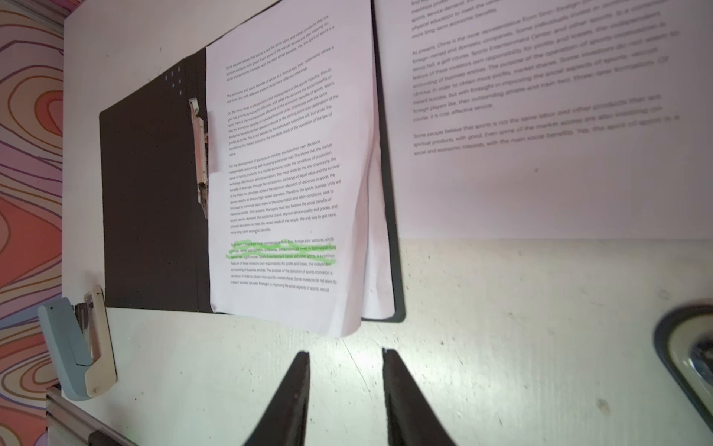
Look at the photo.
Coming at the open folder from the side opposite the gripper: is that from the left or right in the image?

Left

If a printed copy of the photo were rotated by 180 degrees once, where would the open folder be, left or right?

Right

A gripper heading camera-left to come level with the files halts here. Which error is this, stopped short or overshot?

Stopped short

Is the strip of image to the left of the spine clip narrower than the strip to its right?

Yes

